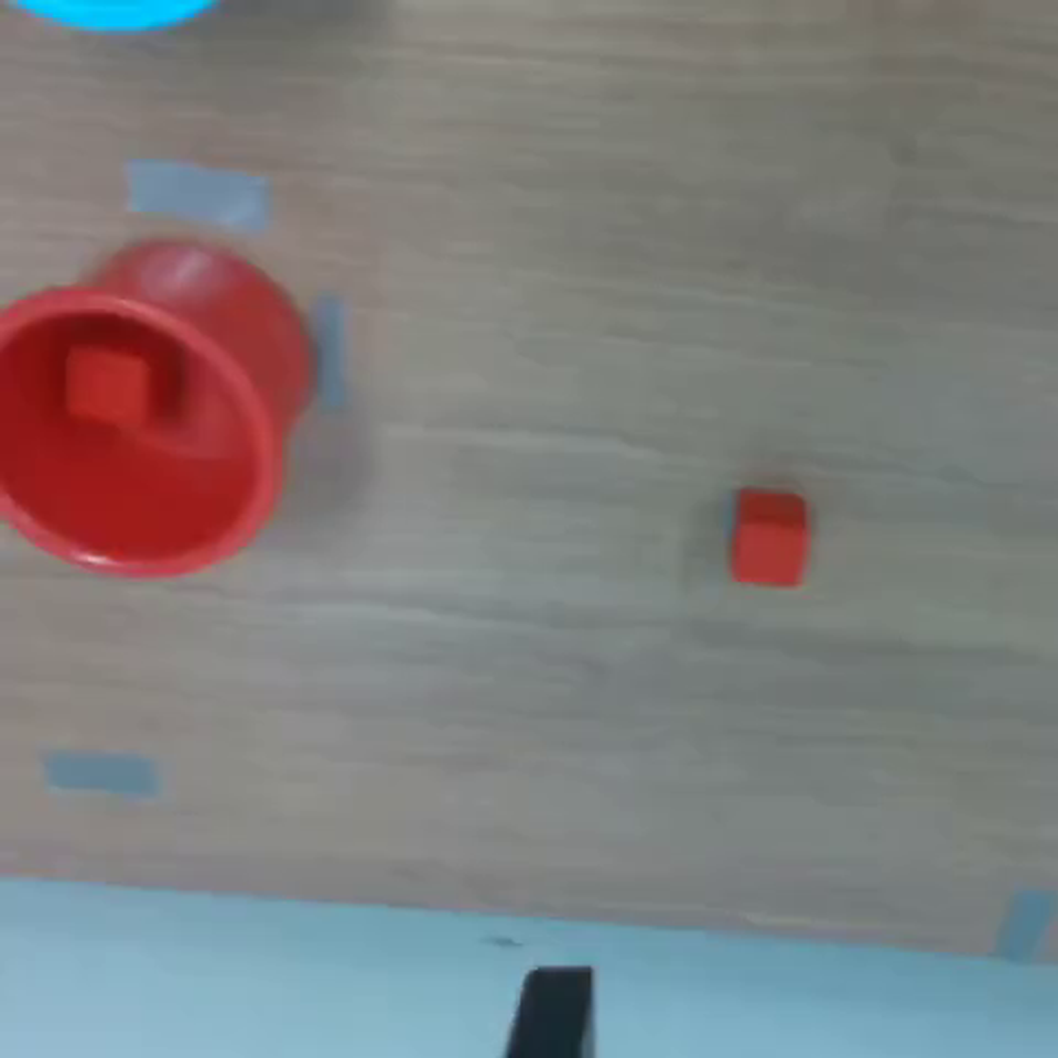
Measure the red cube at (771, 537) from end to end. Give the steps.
Actual size: about 3.4 cm
Opposite edges: (766, 584), (776, 492)
Size in pixels = sqrt((776 - 766)^2 + (584 - 492)^2) = 93 px
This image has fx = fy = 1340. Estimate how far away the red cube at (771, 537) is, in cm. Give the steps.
Distance from the camera = focal length * actual size / size in pixels = 1340 * 3.4 / 93 = 49.0 cm
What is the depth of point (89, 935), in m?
0.609
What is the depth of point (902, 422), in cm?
47.9
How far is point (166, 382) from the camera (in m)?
0.452
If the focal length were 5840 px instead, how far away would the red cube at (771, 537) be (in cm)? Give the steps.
Distance from the camera = focal length * actual size / size in pixels = 5840 * 3.4 / 93 = 213.5 cm
